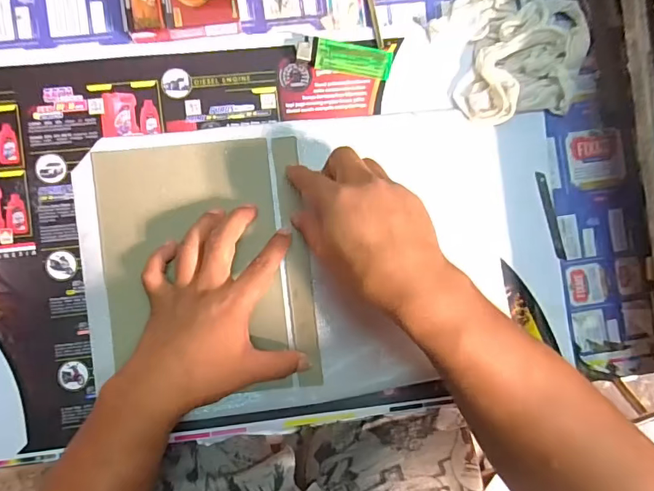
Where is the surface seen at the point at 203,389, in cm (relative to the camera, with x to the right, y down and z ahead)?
(-8.6, 10.0, 30.0)

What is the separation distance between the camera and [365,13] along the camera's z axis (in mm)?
414

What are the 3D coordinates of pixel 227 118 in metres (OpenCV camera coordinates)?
(-0.086, -0.106, 0.387)

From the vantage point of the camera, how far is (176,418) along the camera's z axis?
0.285 metres

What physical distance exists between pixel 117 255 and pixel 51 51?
6.96 inches

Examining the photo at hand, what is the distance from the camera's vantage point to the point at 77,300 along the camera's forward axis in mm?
355

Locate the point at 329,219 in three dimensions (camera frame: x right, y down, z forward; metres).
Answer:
(0.000, -0.017, 0.314)

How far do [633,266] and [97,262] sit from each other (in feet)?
1.543

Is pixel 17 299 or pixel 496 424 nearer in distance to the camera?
pixel 496 424

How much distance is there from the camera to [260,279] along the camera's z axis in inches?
13.63

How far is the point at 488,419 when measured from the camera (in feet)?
0.945

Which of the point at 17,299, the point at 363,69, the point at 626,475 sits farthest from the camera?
the point at 363,69

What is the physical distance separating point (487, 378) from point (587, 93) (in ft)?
0.991

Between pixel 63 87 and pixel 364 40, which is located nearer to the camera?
pixel 63 87

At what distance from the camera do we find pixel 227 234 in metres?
0.344

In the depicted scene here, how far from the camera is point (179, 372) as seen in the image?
28.8 cm

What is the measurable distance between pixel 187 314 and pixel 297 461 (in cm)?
30.1

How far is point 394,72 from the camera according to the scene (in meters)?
0.413

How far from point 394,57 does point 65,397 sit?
40.0 cm

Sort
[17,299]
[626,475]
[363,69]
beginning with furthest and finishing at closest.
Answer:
[363,69] > [17,299] > [626,475]

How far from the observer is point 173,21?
1.213 ft

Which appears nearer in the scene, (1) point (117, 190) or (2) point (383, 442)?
(1) point (117, 190)

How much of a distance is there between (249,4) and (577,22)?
0.286m
